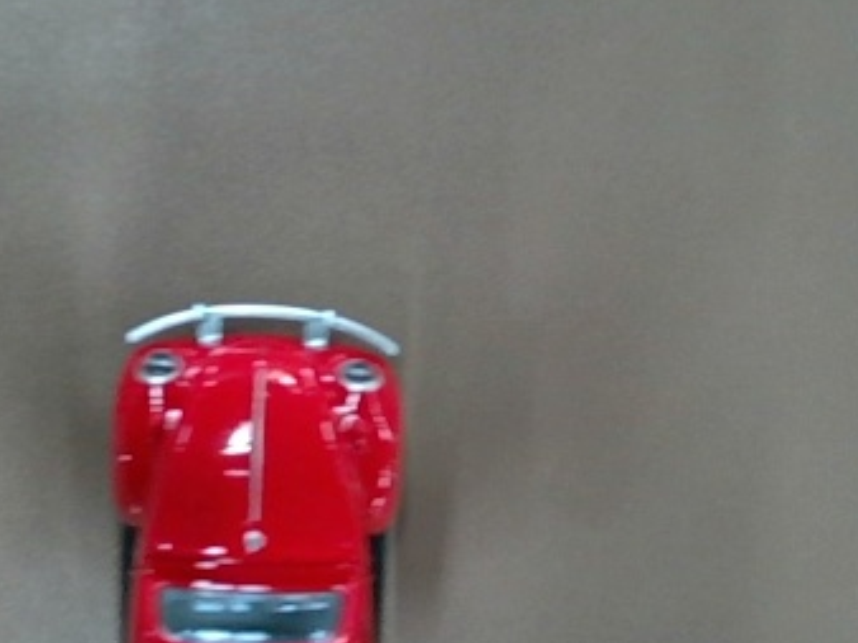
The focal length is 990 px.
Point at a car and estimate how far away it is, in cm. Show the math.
Position in the image: (257, 438)
Opposite edges: (125, 623), (376, 628)
Size in the image = sqrt((376 - 125)^2 + (628 - 623)^2) = 251 px
Actual size: about 3.7 cm
Depth = focal length * actual size / size in the image = 990 * 3.7 / 251 = 14.6 cm
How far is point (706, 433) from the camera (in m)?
0.17
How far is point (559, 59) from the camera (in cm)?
16.5
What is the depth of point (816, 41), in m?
0.17
